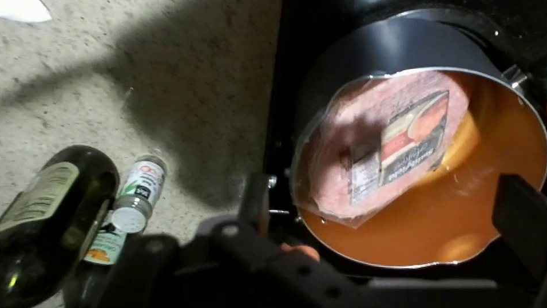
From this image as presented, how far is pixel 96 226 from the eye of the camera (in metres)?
0.531

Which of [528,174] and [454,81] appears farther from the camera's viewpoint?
[454,81]

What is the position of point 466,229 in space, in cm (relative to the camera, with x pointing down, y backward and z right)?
(7.9, -43.2, 20.4)

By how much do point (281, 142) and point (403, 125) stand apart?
0.503ft

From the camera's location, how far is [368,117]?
38.2 centimetres

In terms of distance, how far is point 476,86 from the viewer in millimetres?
450

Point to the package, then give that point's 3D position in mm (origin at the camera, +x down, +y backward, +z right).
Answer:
(382,147), at (-7, -413, 109)

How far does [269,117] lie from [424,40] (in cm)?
20.9

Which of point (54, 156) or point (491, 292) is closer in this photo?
point (491, 292)

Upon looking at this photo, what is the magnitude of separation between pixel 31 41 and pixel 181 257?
472 millimetres

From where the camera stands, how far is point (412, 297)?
0.091m

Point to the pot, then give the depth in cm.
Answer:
[413, 47], 33.4 cm

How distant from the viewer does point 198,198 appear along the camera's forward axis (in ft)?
2.042

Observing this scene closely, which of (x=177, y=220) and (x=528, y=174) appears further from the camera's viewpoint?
(x=177, y=220)

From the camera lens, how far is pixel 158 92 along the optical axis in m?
0.522

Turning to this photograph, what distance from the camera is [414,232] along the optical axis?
1.533 feet

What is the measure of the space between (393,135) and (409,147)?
36 millimetres

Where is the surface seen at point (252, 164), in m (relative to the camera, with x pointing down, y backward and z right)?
(0.015, -0.588, -0.028)

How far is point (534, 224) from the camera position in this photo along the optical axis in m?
0.127
